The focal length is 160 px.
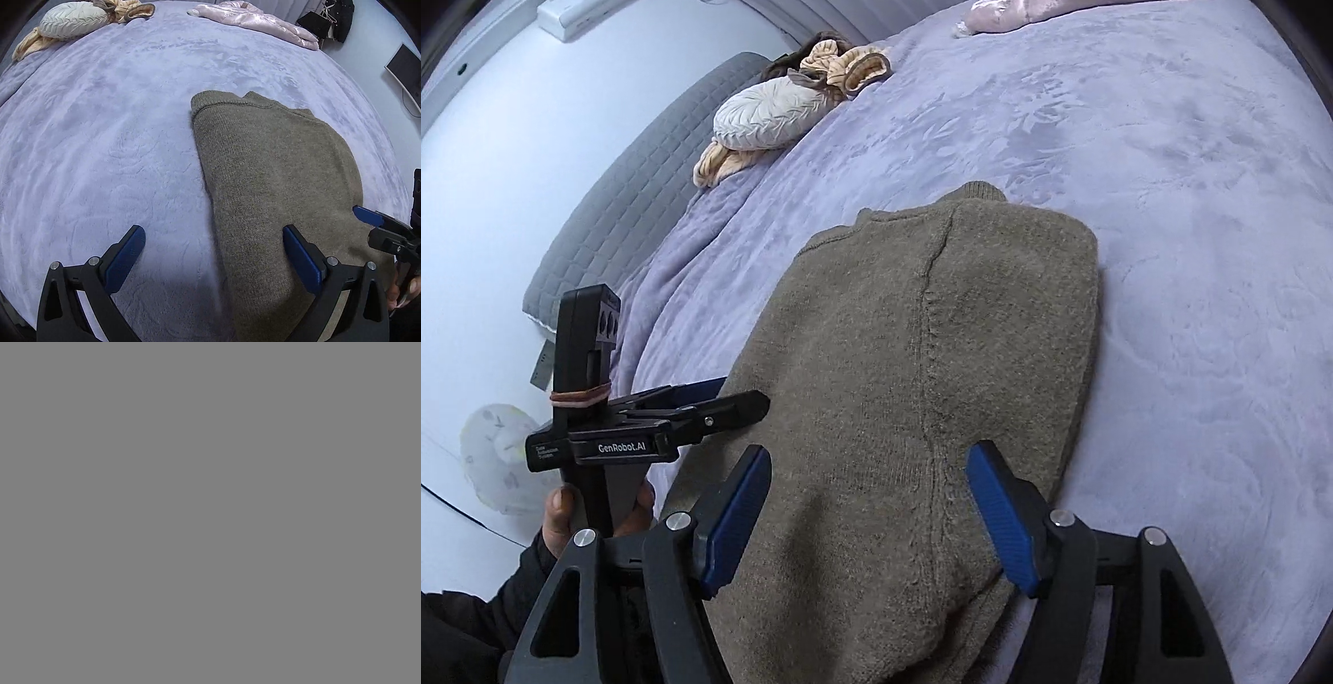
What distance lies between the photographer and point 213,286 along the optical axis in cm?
9.9

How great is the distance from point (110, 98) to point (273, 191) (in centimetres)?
21.3

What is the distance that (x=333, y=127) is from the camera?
0.228 metres

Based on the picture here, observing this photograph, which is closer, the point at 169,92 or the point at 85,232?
the point at 85,232

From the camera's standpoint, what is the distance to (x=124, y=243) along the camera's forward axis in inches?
3.22

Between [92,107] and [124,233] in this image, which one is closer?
[124,233]

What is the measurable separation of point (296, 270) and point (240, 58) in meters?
0.354

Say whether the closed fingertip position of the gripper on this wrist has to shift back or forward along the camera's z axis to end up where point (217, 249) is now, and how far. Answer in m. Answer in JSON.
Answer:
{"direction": "back", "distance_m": 0.019}

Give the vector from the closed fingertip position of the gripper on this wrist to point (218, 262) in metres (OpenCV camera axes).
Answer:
(0.005, 0.026, -0.023)

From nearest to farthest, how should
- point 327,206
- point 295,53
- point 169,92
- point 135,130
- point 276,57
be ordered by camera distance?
point 327,206 → point 135,130 → point 169,92 → point 276,57 → point 295,53

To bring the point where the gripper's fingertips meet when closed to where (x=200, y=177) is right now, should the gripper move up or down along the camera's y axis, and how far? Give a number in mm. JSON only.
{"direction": "up", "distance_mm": 36}

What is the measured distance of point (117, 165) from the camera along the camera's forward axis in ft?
0.409

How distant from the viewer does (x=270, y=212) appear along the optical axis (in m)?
0.095

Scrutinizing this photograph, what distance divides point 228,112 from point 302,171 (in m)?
0.083

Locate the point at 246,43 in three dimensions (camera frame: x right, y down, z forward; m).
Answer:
(0.090, -0.353, 0.305)

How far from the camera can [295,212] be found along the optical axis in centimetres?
10.5

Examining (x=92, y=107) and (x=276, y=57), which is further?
(x=276, y=57)

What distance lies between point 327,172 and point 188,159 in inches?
5.48

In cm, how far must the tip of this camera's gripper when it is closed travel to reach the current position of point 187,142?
7.4

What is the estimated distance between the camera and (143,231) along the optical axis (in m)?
0.103

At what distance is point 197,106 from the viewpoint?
0.140 m

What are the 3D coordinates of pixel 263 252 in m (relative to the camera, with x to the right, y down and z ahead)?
(0.029, 0.042, 0.083)

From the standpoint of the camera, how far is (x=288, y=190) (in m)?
0.111

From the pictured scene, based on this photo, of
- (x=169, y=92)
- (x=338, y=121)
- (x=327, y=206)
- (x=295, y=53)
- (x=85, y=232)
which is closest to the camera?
(x=85, y=232)

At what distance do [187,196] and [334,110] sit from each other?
366 mm

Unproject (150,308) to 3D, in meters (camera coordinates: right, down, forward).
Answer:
(-0.044, 0.093, 0.082)
